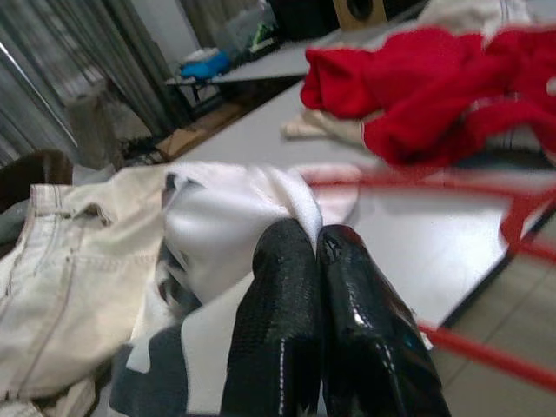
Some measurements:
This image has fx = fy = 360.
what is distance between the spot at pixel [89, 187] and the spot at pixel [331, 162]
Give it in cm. 36.1 centimetres
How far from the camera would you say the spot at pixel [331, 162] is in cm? 50.3 centimetres
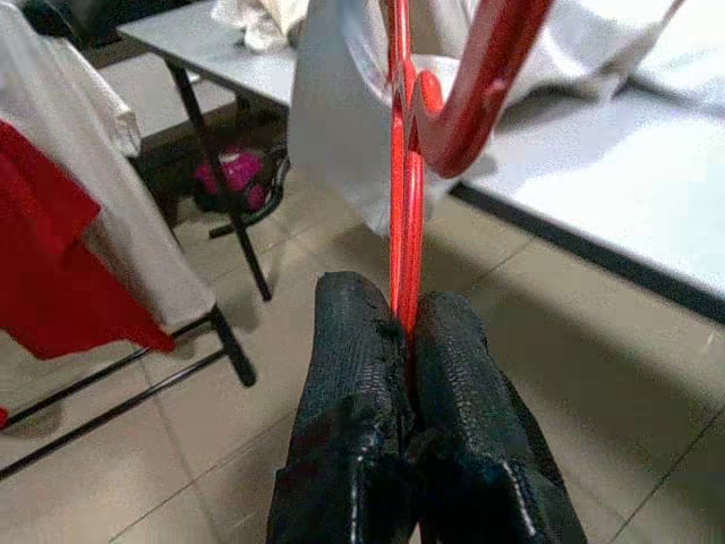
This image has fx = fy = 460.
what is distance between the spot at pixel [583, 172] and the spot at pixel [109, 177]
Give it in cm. 72.5 centimetres
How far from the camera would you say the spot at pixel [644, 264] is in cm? 20.8 centimetres
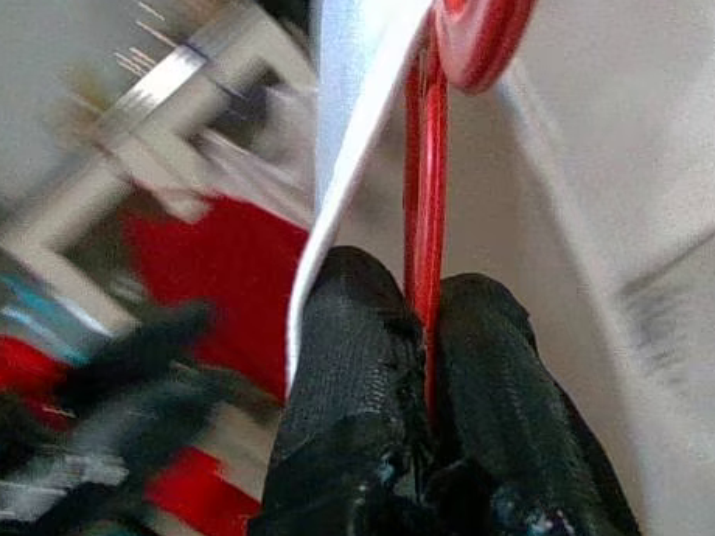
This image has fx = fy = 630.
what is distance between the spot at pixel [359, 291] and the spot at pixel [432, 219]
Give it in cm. 1.6 centimetres
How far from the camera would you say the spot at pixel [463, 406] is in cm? 6.5 centimetres
